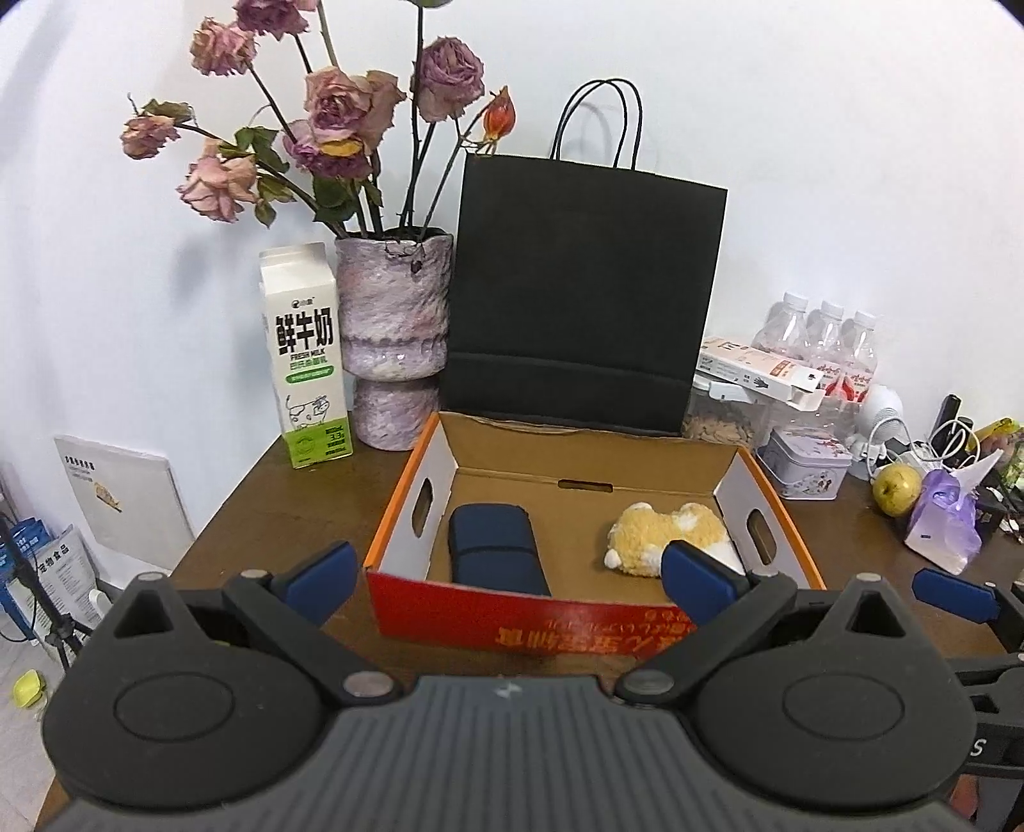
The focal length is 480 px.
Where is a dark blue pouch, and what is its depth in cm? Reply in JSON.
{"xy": [496, 544], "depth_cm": 36.9}
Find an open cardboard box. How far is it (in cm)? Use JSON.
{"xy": [512, 608], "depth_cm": 28.1}
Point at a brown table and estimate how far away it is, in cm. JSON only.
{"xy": [269, 512], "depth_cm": 41.9}
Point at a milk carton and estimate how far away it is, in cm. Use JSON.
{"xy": [306, 359], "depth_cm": 44.1}
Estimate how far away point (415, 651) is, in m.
0.306
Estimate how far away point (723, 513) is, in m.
0.465
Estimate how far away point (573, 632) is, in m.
0.291
